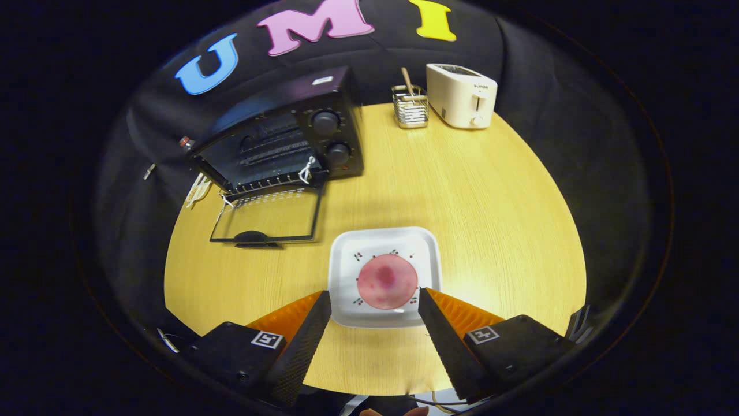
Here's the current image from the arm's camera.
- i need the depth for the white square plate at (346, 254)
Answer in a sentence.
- Seen from the camera, the white square plate at (346, 254) lies at a depth of 28.0 centimetres.
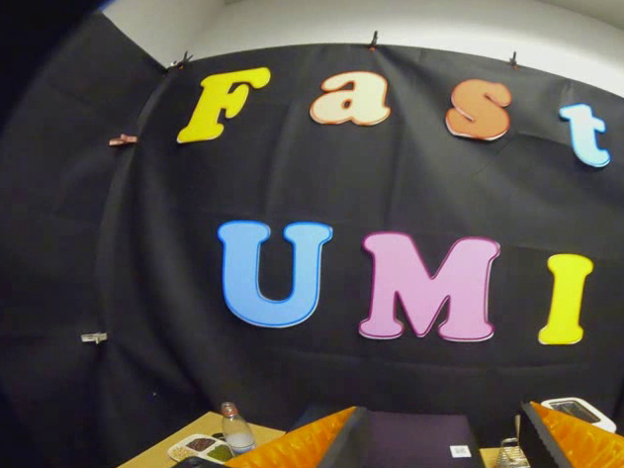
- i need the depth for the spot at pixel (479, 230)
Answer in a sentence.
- Seen from the camera, the spot at pixel (479, 230) lies at a depth of 73.9 centimetres.
